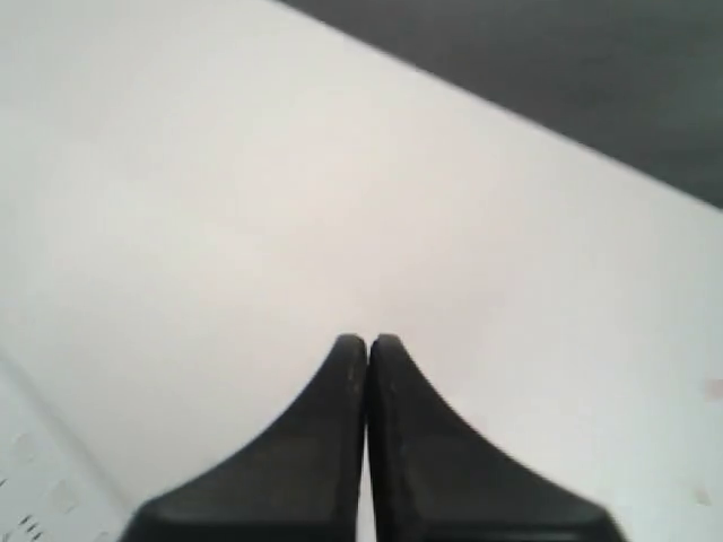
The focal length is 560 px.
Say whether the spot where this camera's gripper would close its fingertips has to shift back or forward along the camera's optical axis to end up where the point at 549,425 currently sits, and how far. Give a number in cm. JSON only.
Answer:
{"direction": "forward", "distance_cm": 24.7}

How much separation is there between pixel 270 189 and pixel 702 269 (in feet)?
1.10

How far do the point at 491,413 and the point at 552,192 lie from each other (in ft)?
0.60

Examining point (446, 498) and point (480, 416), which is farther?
point (480, 416)

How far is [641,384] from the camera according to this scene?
37.5cm

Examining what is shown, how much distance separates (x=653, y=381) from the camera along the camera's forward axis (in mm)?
376

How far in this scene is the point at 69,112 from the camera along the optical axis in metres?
0.51

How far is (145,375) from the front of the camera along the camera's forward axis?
399 millimetres

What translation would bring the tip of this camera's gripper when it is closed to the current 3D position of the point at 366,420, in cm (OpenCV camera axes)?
(0.0, 0.0, -1.4)

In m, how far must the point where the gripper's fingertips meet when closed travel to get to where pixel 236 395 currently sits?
0.29

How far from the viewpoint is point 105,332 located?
0.41m

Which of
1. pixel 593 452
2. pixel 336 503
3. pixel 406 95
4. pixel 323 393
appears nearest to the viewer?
pixel 336 503

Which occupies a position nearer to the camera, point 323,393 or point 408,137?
point 323,393

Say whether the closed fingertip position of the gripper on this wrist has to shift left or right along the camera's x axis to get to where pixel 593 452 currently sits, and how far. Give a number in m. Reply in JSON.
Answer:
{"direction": "right", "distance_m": 0.147}

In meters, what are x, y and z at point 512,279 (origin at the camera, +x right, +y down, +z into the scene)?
(0.113, 0.025, 0.415)

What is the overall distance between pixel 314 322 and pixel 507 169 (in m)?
0.20

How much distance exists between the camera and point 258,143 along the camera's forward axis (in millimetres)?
483

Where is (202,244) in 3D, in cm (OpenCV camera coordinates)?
(-12.5, -0.1, 44.3)

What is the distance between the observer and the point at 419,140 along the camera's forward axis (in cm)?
47.6

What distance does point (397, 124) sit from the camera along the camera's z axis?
484mm

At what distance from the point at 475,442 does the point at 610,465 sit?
33.2cm

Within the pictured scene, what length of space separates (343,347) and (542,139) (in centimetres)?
40.6

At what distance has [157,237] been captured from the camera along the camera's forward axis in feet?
1.47

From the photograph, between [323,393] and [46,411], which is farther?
[46,411]

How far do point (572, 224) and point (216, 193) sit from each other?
286 mm

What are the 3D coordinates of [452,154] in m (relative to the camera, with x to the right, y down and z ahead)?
(0.077, -0.077, 0.468)

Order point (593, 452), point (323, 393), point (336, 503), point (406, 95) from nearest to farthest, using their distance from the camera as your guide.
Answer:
point (336, 503)
point (323, 393)
point (593, 452)
point (406, 95)
